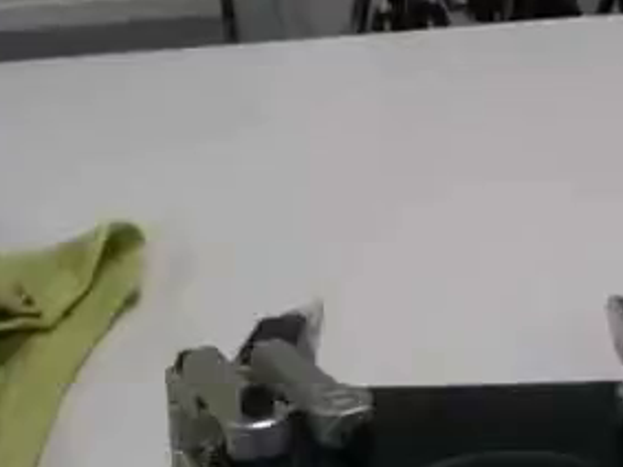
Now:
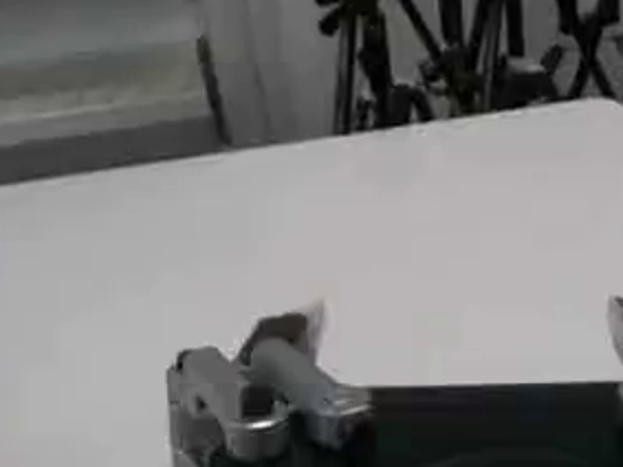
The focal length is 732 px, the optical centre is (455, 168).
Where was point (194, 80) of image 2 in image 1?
out of view
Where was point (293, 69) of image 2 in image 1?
out of view
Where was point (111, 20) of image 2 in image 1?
out of view
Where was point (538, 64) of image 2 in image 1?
out of view
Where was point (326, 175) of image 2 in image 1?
[335, 74]
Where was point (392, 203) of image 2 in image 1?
[401, 106]
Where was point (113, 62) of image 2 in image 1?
out of view
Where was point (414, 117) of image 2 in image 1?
[432, 25]
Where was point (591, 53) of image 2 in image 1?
out of view
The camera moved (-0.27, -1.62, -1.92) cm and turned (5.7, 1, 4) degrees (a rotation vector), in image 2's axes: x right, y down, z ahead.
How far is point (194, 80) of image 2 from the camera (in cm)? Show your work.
In image 1: out of view, so can't triangulate
Depth ≈ 119.0 cm
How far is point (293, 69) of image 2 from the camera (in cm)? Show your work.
In image 1: out of view, so can't triangulate
Depth ≈ 170.3 cm
